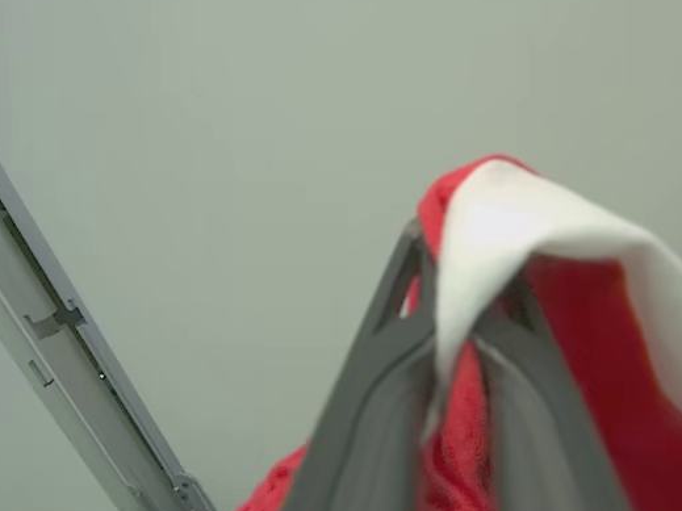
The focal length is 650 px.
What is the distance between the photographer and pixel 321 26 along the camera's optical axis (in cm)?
57.5

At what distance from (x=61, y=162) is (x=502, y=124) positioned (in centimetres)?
47.4

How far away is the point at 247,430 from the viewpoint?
2.698 ft

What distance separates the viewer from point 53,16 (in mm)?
648

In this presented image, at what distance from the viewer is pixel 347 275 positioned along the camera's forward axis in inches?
26.92

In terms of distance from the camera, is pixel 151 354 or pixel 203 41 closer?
pixel 203 41

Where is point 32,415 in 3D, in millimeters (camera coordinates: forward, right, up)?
(741, -324, -169)

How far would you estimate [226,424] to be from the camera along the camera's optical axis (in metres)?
0.828

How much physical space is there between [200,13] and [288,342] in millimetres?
361

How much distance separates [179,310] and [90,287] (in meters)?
0.113

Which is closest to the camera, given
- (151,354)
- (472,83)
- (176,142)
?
(472,83)

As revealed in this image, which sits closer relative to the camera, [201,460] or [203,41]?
[203,41]

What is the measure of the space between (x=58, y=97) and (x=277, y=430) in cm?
44.7

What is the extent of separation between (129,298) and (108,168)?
0.518ft

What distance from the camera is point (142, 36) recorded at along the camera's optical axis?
2.070ft

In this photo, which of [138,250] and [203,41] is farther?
[138,250]

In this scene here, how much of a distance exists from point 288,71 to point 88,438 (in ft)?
1.580

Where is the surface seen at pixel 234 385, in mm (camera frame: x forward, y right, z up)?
(795, -121, -153)

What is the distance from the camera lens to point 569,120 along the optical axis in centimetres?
54.4

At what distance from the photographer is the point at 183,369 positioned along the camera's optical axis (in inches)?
31.71

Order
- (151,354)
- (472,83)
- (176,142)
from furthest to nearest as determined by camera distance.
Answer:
(151,354) > (176,142) > (472,83)

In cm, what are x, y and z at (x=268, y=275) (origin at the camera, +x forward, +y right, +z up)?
(71.2, -7.4, -2.0)

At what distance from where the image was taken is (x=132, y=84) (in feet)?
2.158
